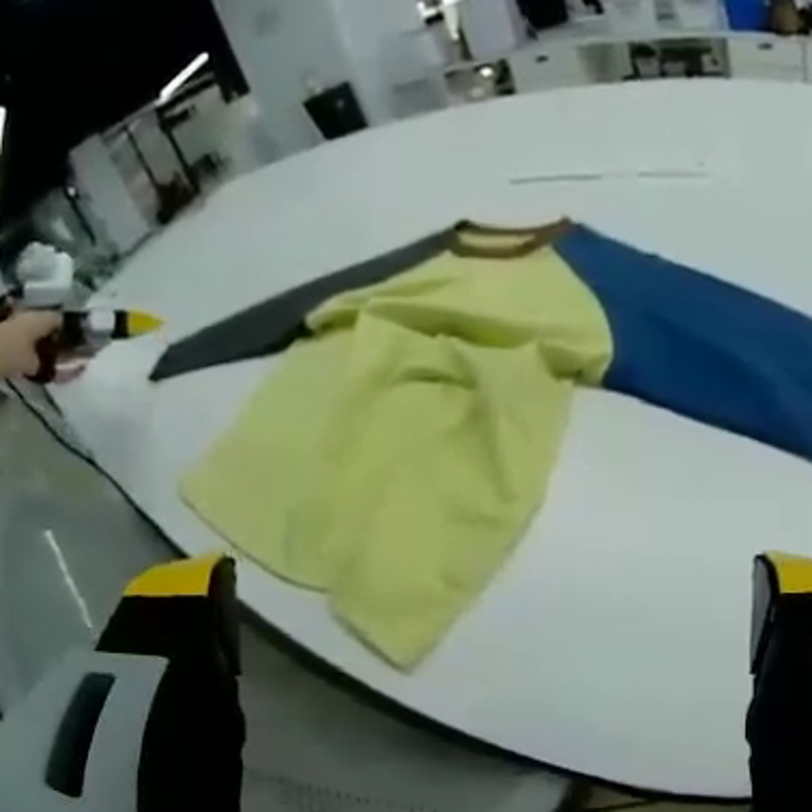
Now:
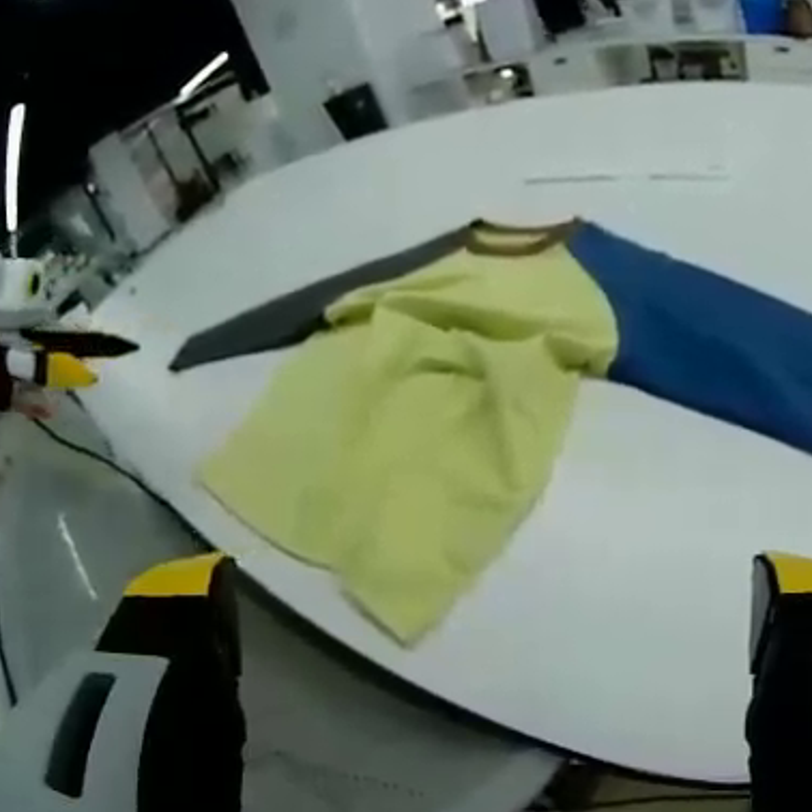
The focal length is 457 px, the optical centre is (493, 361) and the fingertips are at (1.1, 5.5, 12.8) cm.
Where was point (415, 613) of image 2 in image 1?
[412, 636]
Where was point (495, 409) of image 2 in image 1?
[486, 418]
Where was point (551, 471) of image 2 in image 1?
[546, 482]
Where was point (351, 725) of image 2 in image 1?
[349, 750]
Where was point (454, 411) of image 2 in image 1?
[444, 421]
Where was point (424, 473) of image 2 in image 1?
[415, 487]
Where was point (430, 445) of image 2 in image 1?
[420, 458]
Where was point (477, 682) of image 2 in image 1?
[476, 698]
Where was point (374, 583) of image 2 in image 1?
[369, 606]
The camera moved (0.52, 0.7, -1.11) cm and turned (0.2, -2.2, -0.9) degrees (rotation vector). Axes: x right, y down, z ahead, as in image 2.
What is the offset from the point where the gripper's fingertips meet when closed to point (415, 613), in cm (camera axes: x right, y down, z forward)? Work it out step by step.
In image 1: (412, 636)
Lens distortion: too large to triangulate
Estimated depth ≈ 21.4 cm
Right of the camera ≈ -4.1 cm
Down from the camera ≈ 13.4 cm
From the fingertips = (right, down, depth) - fingertips = (-4.1, 13.4, 21.4) - (1.1, 5.5, 12.8) = (-5.2, 7.9, 8.6) cm
Would closing now pinch that exact spot? no
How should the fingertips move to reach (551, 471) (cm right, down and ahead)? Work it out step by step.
In image 1: (546, 482)
Lens distortion: too large to triangulate
Estimated depth ≈ 26.0 cm
Right of the camera ≈ 3.4 cm
Down from the camera ≈ 6.4 cm
From the fingertips = (right, down, depth) - fingertips = (3.4, 6.4, 26.0) - (1.1, 5.5, 12.8) = (2.3, 0.9, 13.2) cm
Would closing now pinch that exact spot? no
